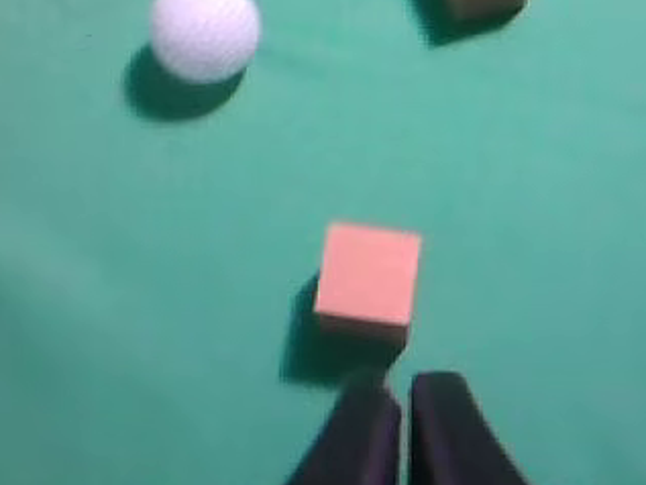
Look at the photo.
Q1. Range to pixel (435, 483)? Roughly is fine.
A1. 9 cm

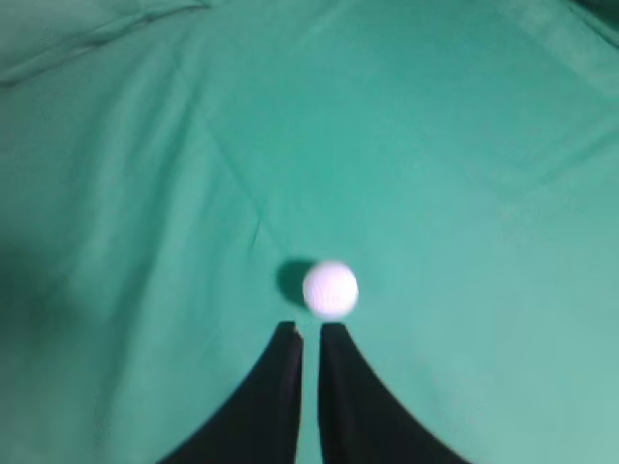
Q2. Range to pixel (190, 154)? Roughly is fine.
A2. 44 cm

